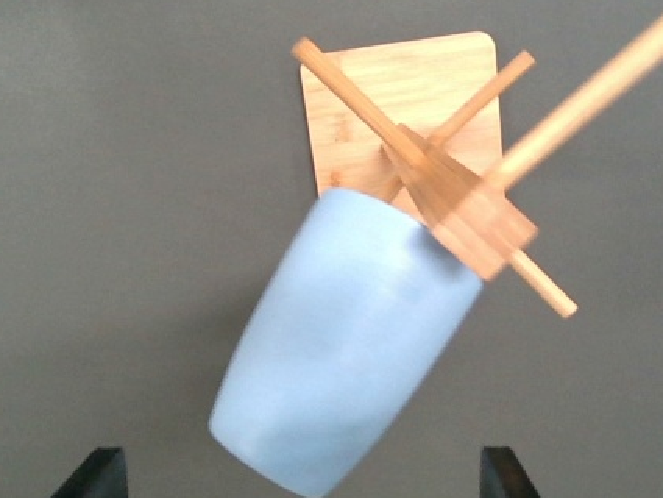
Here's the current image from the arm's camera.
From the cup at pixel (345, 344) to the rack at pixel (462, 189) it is 6.9cm.
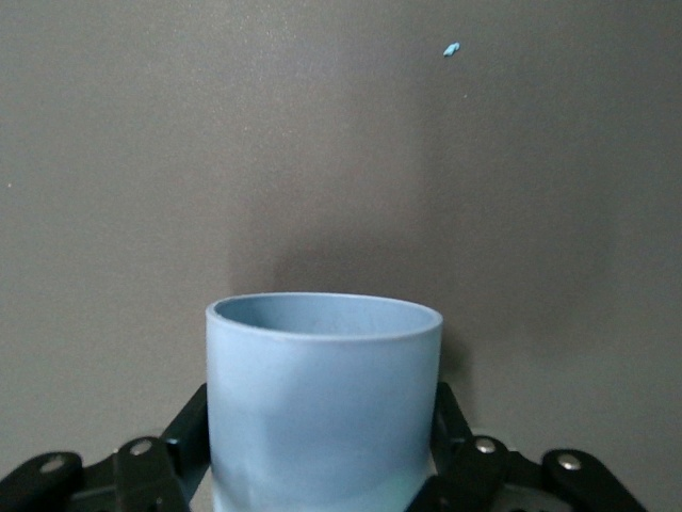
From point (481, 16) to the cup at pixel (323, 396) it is 16.5cm.
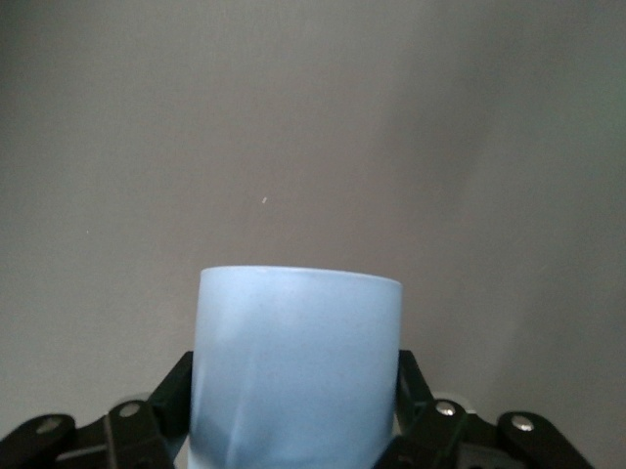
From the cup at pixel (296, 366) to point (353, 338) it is 1.9cm.
